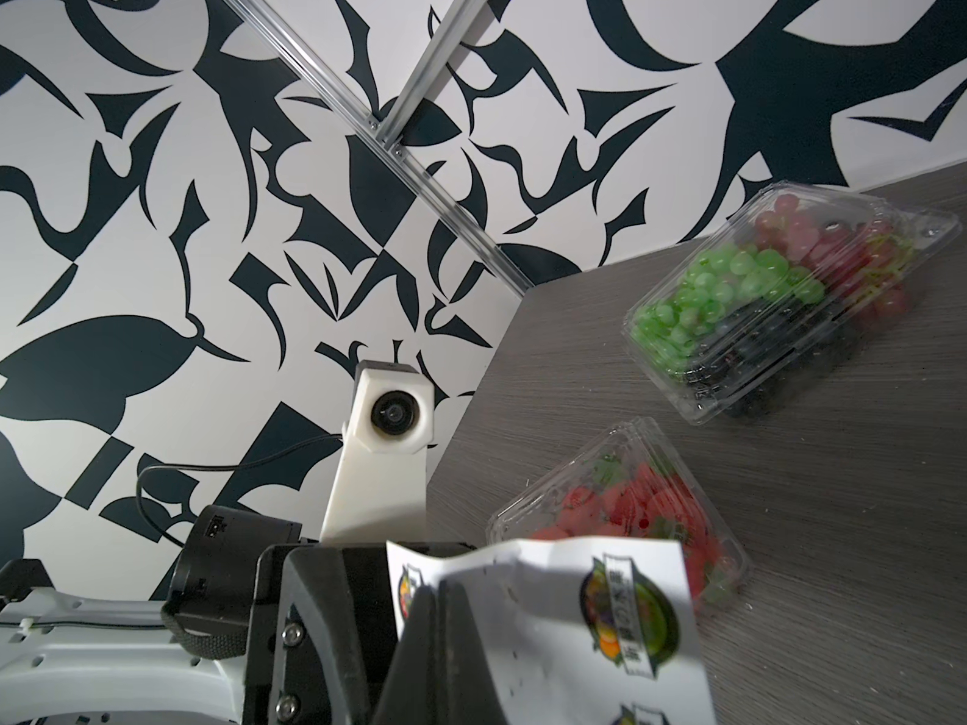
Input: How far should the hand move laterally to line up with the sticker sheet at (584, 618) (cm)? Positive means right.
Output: 2.7
